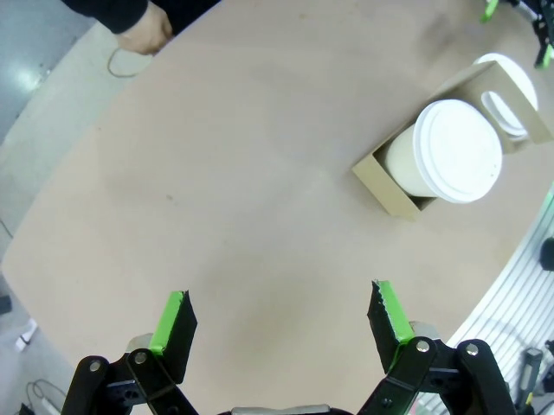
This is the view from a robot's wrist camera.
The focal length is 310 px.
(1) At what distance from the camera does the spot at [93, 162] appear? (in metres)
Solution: 0.393 metres
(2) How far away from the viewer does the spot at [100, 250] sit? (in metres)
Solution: 0.390 metres
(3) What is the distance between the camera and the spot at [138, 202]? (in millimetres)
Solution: 392 millimetres
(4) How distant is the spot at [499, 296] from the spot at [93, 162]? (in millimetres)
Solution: 795 millimetres
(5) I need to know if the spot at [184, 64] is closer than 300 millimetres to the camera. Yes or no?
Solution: No
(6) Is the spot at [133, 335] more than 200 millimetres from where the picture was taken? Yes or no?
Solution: Yes
